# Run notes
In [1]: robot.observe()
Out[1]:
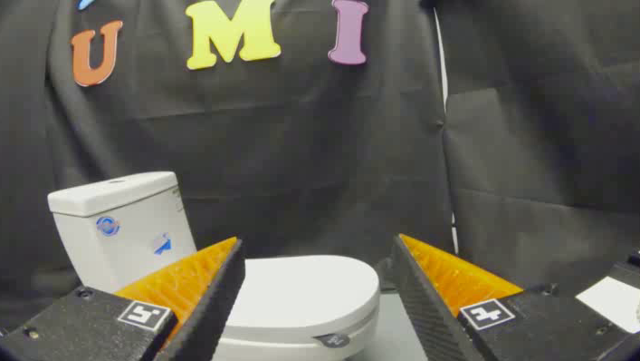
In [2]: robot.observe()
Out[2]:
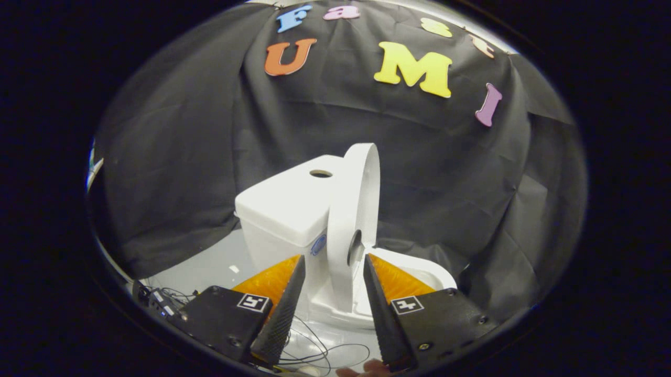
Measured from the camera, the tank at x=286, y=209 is 20.9 centimeters away.
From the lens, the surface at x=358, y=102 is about 77.0 centimeters away.
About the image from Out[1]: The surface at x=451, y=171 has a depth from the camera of 104.2 centimeters.
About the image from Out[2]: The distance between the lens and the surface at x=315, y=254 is 23.1 centimeters.
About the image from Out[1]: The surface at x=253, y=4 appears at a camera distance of 95.2 centimeters.
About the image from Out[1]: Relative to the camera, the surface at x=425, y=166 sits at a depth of 112.8 centimeters.
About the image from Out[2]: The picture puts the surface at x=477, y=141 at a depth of 66.8 centimeters.
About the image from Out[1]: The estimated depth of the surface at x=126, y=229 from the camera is 49.0 centimeters.
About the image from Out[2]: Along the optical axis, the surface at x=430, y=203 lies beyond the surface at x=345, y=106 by 15.8 centimeters.
